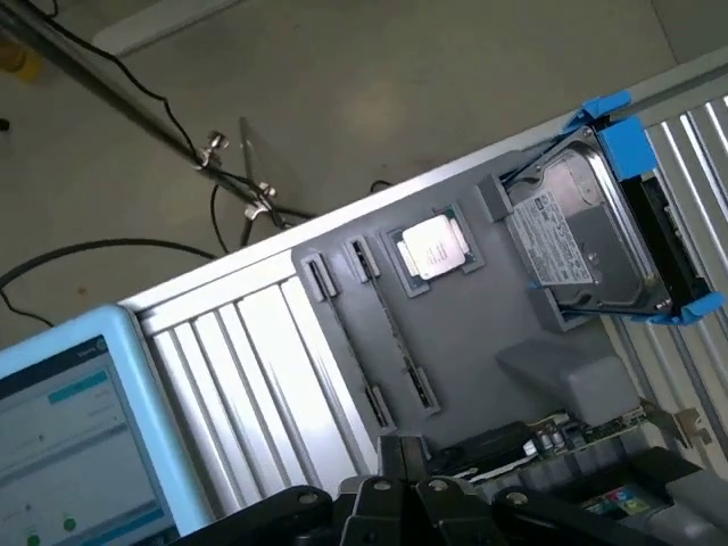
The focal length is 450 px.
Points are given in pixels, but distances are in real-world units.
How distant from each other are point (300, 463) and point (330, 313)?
125 mm

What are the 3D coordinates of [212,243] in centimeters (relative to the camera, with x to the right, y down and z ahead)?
(-40.7, -9.2, 120.5)

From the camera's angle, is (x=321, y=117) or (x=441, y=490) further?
(x=321, y=117)

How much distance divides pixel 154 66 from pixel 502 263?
1.259 metres

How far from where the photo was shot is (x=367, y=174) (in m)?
1.212

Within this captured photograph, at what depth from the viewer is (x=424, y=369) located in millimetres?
353

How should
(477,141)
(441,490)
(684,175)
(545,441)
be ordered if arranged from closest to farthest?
(441,490) → (545,441) → (684,175) → (477,141)

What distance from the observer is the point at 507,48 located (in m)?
1.238

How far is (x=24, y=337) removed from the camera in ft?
3.928

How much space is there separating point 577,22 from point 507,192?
123.3cm

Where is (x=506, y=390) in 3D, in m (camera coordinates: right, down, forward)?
(0.113, 0.089, 0.352)

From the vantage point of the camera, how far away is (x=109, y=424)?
0.328m

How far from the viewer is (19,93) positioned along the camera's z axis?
124.6cm

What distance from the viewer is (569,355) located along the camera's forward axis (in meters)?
0.261

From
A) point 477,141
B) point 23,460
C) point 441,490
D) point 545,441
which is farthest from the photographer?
point 477,141

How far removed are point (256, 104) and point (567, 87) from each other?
0.858m

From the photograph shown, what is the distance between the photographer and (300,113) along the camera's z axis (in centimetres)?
122.6

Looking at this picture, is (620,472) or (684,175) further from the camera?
(684,175)

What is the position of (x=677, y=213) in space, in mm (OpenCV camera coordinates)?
(263, -54, 371)

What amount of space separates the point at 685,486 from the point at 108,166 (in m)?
1.384

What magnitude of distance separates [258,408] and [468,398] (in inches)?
6.61

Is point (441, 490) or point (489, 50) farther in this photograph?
point (489, 50)

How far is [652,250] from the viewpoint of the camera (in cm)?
21.0
